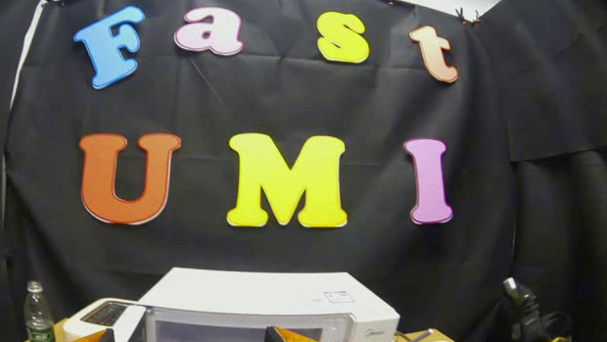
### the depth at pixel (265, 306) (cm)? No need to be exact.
44

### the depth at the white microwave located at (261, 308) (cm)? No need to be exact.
43

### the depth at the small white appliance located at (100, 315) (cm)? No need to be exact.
42

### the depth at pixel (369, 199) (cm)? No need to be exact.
92

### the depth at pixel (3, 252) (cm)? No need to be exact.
57

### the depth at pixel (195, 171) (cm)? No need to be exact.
84

